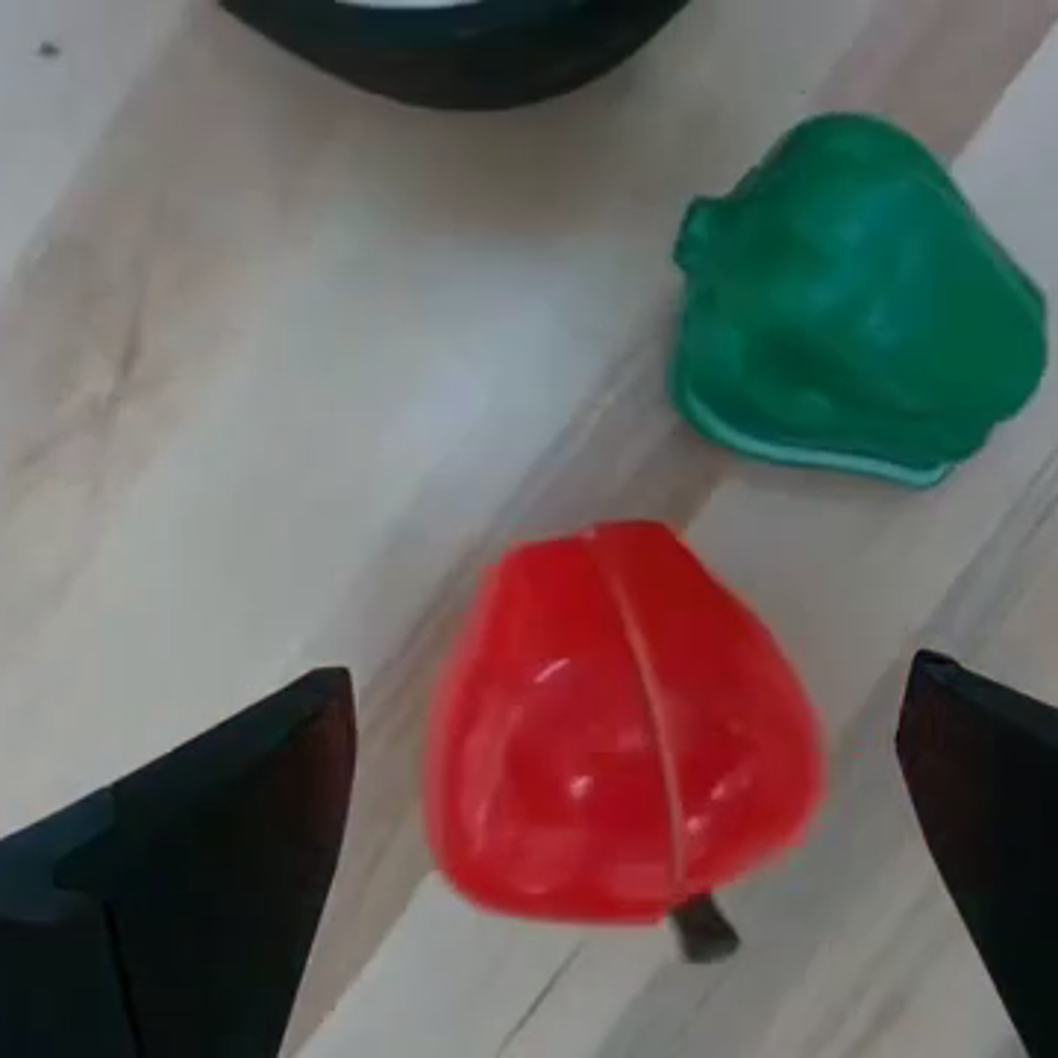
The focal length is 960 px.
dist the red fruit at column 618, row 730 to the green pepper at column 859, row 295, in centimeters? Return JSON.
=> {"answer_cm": 6.6}
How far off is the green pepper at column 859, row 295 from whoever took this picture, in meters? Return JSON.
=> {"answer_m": 0.126}
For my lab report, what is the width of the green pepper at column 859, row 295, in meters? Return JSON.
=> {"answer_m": 0.048}
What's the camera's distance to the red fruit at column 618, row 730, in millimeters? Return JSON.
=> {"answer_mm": 125}
